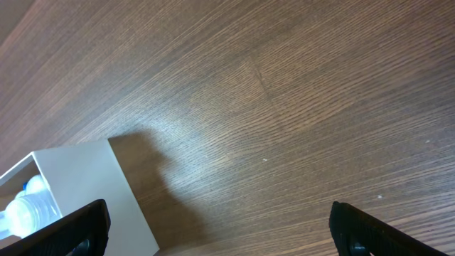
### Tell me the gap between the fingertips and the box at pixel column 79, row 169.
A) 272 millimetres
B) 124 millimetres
A)

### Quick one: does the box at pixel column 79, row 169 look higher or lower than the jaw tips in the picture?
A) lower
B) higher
B)

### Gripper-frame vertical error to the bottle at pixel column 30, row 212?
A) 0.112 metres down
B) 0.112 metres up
A)

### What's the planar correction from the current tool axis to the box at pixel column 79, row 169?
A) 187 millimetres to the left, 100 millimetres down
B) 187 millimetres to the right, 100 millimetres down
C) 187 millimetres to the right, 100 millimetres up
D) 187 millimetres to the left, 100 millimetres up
A)

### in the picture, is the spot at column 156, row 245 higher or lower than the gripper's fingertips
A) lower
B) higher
A)

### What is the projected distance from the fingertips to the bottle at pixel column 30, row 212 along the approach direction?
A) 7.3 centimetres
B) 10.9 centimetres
B)

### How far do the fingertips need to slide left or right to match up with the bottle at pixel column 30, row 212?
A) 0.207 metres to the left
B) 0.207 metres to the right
A)

